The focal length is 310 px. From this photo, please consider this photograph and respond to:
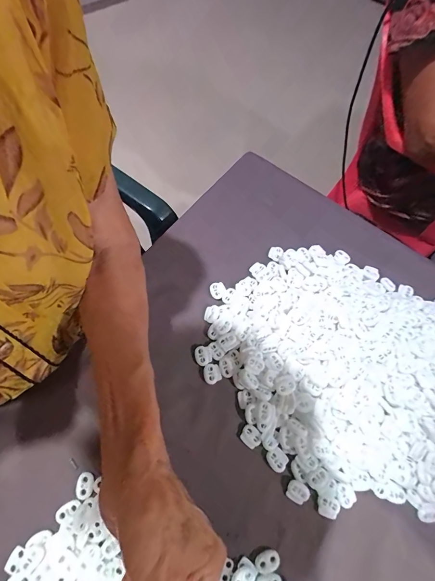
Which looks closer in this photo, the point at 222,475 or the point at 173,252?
the point at 222,475

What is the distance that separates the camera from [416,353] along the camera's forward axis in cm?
34.2

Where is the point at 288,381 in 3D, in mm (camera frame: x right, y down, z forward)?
(76, 97, 329)

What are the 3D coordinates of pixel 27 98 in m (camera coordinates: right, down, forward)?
(-0.093, -0.094, 0.150)

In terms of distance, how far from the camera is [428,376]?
33.1 centimetres

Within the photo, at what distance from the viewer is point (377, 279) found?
40.5 centimetres

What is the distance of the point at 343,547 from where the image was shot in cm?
29.4

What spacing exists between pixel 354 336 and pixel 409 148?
404mm

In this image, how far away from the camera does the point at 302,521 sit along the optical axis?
11.79 inches

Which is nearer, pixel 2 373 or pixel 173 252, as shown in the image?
pixel 2 373

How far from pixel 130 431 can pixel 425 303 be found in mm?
384

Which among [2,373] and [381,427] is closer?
[2,373]

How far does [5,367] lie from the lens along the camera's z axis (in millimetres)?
290

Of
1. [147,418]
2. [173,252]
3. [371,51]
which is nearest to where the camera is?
[147,418]

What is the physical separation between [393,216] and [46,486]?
2.520 ft

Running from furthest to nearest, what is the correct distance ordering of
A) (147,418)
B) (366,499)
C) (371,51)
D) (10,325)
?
(371,51)
(366,499)
(10,325)
(147,418)

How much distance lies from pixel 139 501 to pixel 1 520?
20.4cm

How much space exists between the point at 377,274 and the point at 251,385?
22.7cm

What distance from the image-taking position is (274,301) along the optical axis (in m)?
0.376

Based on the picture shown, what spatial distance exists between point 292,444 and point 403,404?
127mm

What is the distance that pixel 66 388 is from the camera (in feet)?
1.077

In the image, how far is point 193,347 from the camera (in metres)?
0.358

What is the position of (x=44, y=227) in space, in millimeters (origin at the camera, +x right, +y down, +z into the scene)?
(-122, -44, 217)
